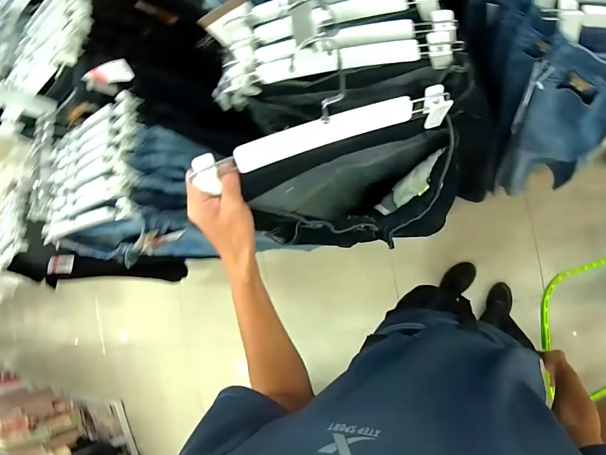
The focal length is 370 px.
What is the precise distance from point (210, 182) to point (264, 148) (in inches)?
2.82

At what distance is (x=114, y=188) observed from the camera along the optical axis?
563mm

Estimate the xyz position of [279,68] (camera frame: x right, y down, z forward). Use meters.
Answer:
(-0.032, -0.201, 0.431)

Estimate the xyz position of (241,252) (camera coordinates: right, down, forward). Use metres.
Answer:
(-0.072, 0.028, 0.420)

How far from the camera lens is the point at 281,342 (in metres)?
0.446

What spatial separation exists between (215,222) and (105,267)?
0.877 metres

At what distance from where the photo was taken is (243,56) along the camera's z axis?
1.482 ft

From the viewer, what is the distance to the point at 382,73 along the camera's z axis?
41.4 cm

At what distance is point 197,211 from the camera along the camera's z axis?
1.287ft

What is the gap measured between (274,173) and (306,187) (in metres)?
0.074

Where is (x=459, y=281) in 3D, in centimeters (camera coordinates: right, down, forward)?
(61.2, 21.3, 132.8)

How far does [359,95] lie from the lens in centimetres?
47.3

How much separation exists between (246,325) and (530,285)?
1.372 meters

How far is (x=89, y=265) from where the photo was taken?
1.025 meters

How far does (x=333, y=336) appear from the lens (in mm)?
1639

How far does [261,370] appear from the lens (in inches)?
16.81
